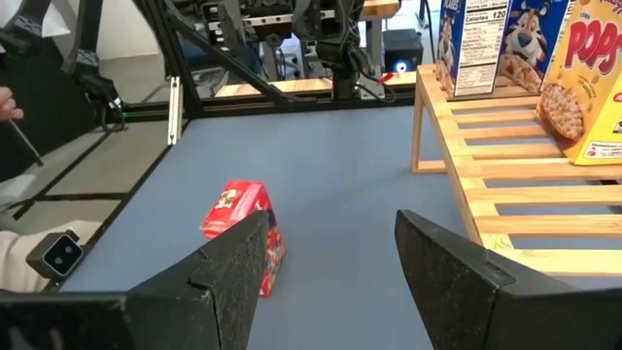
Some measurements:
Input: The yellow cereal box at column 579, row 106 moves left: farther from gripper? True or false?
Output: False.
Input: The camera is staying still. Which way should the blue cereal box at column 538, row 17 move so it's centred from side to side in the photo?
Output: left
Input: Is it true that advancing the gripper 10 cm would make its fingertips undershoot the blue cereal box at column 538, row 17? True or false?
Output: True.
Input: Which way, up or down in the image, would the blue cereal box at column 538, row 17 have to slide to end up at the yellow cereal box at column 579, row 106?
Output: down
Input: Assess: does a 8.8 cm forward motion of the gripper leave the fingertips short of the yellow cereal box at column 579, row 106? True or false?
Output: True.
